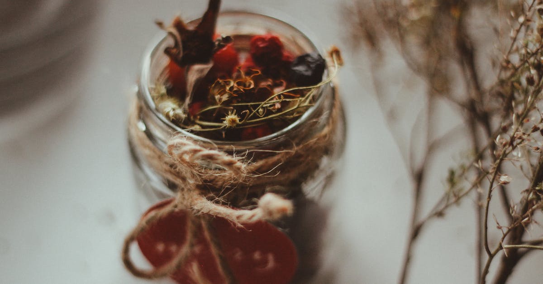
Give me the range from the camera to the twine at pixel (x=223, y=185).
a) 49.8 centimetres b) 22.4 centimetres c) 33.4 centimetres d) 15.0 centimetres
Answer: b
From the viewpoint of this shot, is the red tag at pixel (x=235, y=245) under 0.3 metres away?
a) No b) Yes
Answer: b
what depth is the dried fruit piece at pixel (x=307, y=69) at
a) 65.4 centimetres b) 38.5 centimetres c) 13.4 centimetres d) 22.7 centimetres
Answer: d
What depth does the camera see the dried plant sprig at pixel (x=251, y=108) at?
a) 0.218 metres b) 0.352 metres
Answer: a
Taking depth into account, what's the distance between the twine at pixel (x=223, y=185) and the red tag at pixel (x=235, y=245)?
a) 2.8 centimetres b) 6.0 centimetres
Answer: a
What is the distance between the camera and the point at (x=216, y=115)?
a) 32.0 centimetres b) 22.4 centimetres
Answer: b
